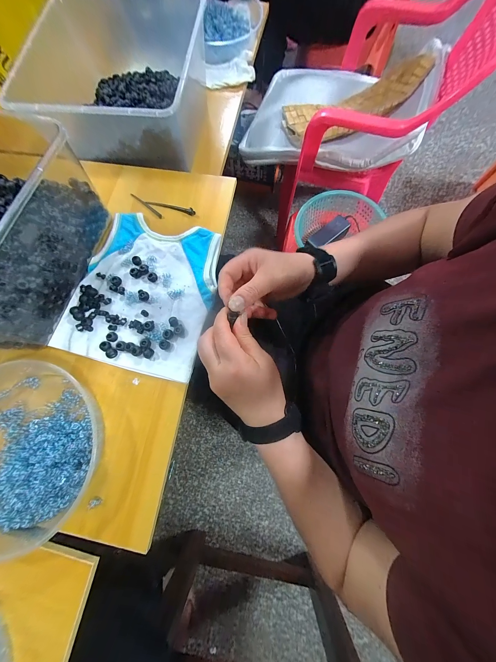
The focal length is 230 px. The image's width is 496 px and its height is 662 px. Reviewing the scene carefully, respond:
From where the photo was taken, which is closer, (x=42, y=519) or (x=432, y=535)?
(x=432, y=535)

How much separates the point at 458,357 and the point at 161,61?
0.856m

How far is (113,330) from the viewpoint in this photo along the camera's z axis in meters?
0.359

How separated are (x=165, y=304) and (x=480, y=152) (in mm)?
1504

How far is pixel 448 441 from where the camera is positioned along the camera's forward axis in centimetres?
16.9

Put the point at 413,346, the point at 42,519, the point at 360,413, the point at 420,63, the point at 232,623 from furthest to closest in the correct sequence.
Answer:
the point at 232,623, the point at 420,63, the point at 42,519, the point at 360,413, the point at 413,346

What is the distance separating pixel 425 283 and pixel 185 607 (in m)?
0.971

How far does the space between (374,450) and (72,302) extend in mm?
455

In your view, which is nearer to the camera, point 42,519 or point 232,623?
point 42,519

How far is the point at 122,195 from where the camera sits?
1.395 ft

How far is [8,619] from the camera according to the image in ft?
0.890

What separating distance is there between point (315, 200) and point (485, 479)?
652 millimetres

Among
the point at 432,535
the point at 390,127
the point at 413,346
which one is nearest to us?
the point at 432,535

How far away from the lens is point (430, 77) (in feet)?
1.834

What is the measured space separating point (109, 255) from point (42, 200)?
0.122 m

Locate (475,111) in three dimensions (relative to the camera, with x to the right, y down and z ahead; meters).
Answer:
(1.009, -0.976, 1.010)

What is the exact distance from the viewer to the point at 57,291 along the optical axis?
1.114ft

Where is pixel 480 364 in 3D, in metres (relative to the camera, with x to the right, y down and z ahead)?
(0.172, 0.025, 0.168)

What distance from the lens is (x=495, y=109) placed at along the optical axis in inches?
40.03

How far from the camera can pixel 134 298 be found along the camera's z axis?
0.371 m

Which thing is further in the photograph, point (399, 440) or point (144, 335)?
point (144, 335)

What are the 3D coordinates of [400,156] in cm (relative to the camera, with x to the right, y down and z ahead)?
(36.9, -42.2, 55.0)

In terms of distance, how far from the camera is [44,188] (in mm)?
364
